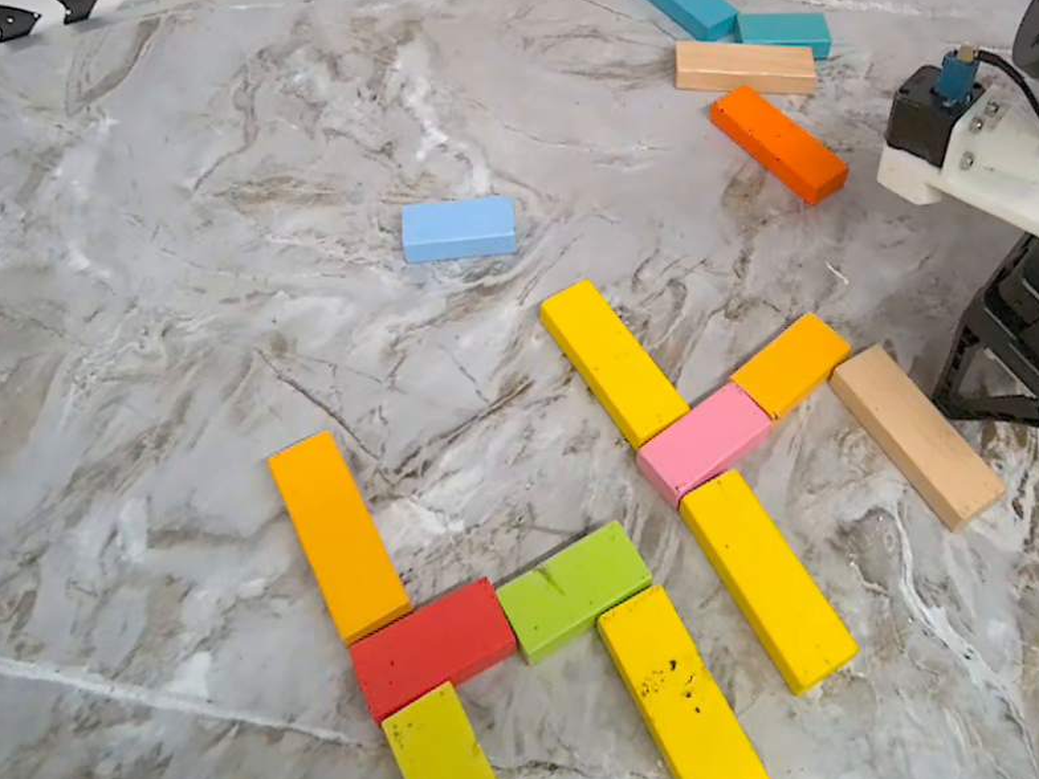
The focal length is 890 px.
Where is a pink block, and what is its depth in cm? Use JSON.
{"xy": [704, 440], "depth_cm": 41.0}
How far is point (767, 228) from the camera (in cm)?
50.7
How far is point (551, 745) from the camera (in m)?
0.35
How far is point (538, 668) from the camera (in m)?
0.36
